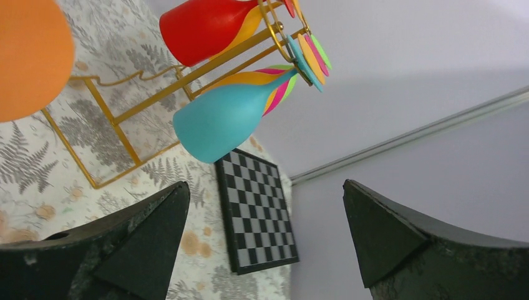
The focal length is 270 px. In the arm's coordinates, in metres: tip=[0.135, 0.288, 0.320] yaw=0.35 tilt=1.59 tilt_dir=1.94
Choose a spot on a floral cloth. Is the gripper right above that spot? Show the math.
Floral cloth: pixel (50, 201)
Going straight down, the gripper lands at: (19, 284)
Offset right in the image ≈ -0.017 m (measured in the arm's xy plane; from this camera angle, the point appears right of the landing spot)
Offset up in the image ≈ 0.093 m
Image right, in the arm's axes = (cos(yaw), sin(yaw)) = (cos(0.35), sin(0.35)) = (0.939, 0.343)
Image up, in the arm's axes = (-sin(yaw), cos(yaw)) = (-0.343, 0.939)
Move = offset right × image right + offset up × image up = -0.017 × (0.939, 0.343) + 0.093 × (-0.343, 0.939) = (-0.048, 0.081) m
Target = tip + move = (0.135, 0.288) + (-0.048, 0.081) = (0.087, 0.369) m
Length of the move = √((-0.048)² + 0.081²) = 0.094 m
Lined up (within 0.02 m)? 0.094 ≥ 0.02, so no
